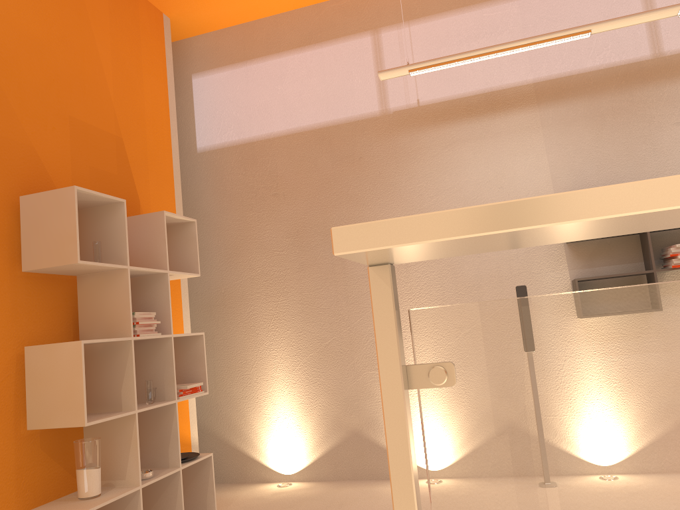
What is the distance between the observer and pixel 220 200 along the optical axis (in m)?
5.02

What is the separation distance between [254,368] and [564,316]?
14.0 ft

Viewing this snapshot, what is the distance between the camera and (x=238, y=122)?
504cm

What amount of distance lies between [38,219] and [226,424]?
2453 millimetres

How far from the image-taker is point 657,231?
157 inches

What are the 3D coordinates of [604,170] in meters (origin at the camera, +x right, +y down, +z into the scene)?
(1.86, -0.60, 4.14)

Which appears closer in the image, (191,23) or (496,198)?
(496,198)

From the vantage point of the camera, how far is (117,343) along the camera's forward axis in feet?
10.8

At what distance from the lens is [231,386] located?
4.84 m

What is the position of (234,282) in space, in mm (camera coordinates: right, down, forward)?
(-883, 230, 4912)

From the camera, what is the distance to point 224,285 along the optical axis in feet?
16.2

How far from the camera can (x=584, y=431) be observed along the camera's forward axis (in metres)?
0.69

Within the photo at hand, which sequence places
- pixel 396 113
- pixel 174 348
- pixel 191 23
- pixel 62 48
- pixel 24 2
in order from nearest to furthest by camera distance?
pixel 24 2 → pixel 62 48 → pixel 174 348 → pixel 396 113 → pixel 191 23

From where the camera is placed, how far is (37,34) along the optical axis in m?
3.44

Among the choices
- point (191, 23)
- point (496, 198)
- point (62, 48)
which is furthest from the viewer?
point (191, 23)

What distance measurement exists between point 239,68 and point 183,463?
3.24m

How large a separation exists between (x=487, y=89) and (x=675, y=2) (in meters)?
1.37

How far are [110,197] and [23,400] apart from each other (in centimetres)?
114

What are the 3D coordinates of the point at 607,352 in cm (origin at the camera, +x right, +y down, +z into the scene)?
(31, 11, 69)

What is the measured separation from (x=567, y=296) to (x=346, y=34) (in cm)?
451

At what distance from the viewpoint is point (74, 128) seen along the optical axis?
3.64 metres

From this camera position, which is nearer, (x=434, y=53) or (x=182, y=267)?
(x=182, y=267)

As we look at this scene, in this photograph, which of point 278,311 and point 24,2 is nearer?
point 24,2
